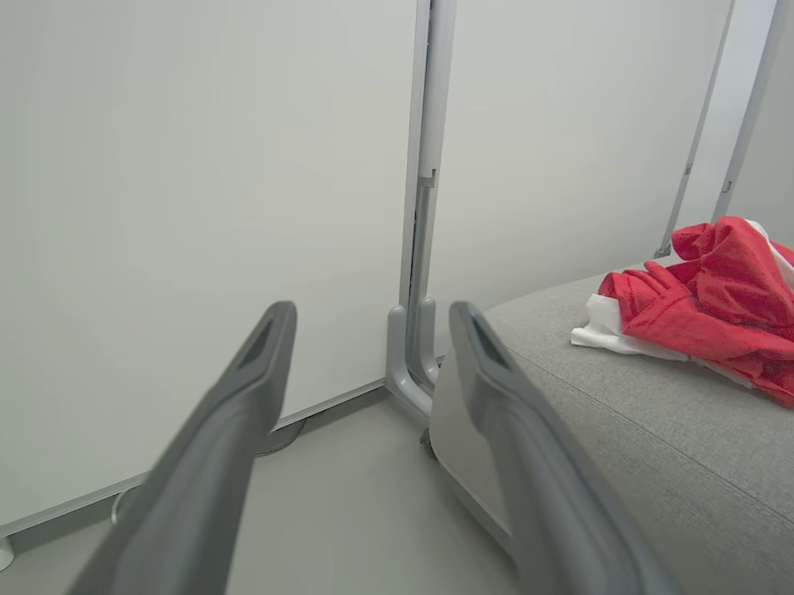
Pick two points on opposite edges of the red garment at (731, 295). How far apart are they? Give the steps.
True size ≈ 12.7 cm
Edge pixels: (703, 359), (759, 234)
Size in the image = √((759 - 703)² + (359 - 234)²) = 137 px
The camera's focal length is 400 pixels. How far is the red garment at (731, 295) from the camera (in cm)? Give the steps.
Depth = focal length × true size / size in the image = 400 × 12.7 / 137 = 37.1 cm
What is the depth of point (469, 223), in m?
0.827
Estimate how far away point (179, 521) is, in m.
0.057
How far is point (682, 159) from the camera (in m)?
1.264
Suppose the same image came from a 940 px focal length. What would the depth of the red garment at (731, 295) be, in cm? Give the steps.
Depth = focal length × true size / size in the image = 940 × 12.7 / 137 = 87.1 cm
